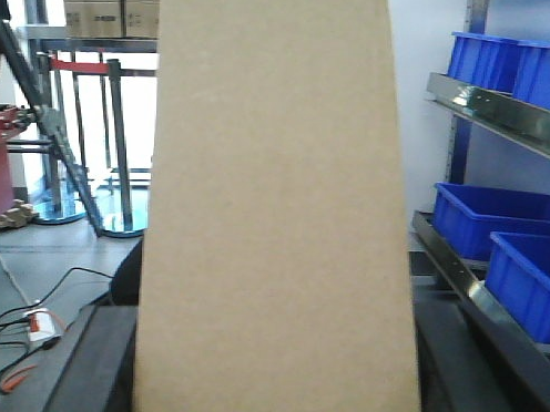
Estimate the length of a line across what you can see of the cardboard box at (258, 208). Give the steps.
Physical span ≈ 4.1 cm
Opposite edges: (150, 208), (404, 208)
Span in the image = 404 − 150 = 254 px
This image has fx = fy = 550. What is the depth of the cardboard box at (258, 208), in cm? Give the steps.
Distance = focal length × physical span ÷ span in the image = 550 × 4.1 ÷ 254 = 8.9 cm
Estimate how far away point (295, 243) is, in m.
0.088
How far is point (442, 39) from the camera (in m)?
1.908
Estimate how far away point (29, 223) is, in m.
2.839
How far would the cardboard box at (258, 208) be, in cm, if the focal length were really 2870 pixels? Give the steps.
Distance = focal length × physical span ÷ span in the image = 2870 × 4.1 ÷ 254 = 46.3 cm
